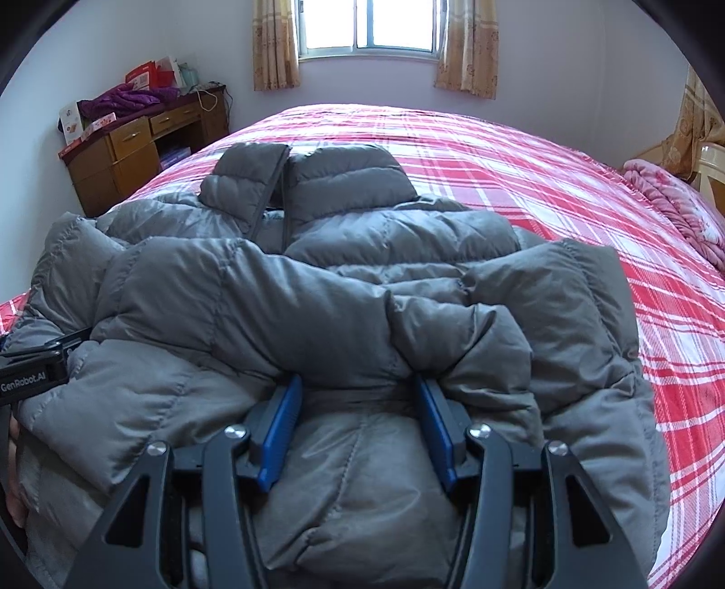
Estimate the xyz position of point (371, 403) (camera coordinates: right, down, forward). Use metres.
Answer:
(0.007, 0.038, 0.109)

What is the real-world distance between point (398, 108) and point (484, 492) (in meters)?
1.114

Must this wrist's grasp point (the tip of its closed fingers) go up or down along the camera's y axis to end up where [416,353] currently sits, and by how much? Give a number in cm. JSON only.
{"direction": "up", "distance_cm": 1.9}

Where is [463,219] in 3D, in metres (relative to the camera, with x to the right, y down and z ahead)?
(0.076, -0.062, 0.174)

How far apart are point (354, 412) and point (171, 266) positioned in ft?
0.344

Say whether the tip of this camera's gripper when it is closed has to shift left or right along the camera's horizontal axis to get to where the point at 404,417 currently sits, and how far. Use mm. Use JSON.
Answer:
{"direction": "right", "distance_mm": 19}

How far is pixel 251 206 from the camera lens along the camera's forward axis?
18.9 centimetres

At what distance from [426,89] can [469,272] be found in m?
1.897

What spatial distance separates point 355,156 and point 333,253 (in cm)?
10.3

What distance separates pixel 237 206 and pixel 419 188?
18.8 cm

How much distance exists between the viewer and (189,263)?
0.360 feet

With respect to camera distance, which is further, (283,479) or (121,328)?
(121,328)

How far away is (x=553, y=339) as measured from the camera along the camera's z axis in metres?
0.097

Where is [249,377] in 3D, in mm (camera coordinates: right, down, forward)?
(-43, 28, 107)

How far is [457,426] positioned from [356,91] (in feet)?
6.607

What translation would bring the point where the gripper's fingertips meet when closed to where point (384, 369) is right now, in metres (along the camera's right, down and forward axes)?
(0.011, -0.013, -0.020)

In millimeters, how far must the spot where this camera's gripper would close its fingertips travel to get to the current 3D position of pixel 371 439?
37

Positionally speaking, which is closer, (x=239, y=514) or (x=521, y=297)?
(x=239, y=514)

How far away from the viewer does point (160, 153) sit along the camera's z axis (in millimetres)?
1198

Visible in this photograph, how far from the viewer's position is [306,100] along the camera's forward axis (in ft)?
4.978

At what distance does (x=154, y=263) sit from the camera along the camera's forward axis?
10.9 centimetres

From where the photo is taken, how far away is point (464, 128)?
59.5 cm

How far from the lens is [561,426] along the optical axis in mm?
84

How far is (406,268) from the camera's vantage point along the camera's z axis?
14.5cm

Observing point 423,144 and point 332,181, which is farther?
point 423,144

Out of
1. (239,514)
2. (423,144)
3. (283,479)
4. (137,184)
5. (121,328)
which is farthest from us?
(137,184)

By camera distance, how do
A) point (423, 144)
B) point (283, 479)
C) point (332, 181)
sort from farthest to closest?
1. point (423, 144)
2. point (332, 181)
3. point (283, 479)
